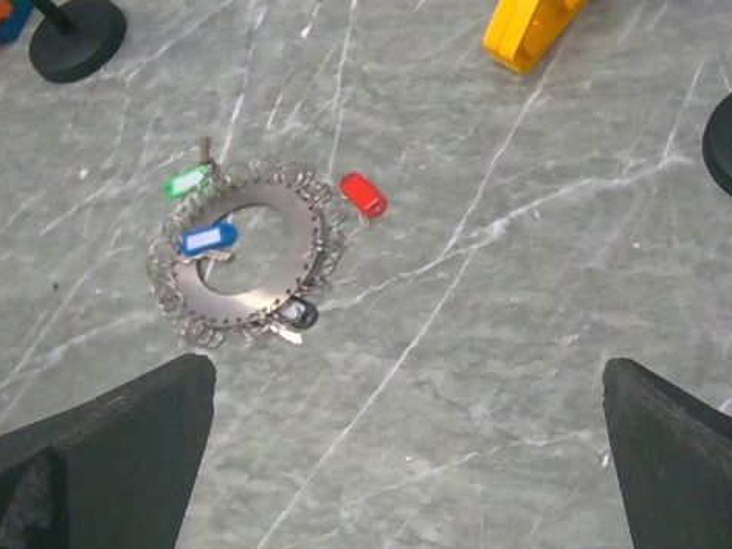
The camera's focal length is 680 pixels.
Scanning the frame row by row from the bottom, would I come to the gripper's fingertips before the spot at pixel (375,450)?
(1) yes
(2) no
2
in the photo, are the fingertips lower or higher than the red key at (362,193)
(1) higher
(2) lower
2
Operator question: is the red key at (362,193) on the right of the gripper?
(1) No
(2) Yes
1
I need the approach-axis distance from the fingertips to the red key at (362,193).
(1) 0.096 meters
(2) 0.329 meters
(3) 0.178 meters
2
